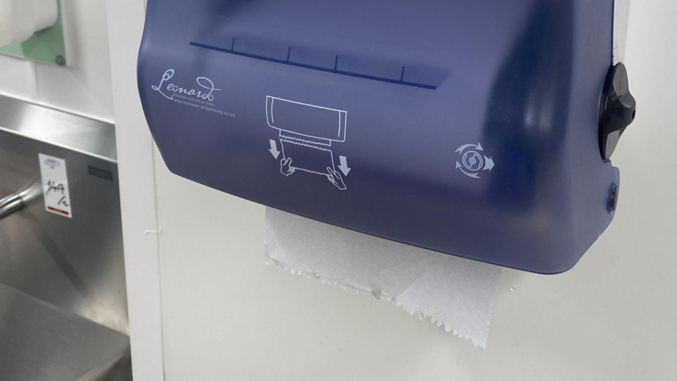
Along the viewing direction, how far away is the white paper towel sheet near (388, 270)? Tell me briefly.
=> Around 80.2cm.
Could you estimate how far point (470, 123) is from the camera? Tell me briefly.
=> It's 65.5cm away.
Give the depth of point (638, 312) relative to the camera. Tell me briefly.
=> It's 76.5cm away.
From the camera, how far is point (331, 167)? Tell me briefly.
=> I'd say 70.0cm.
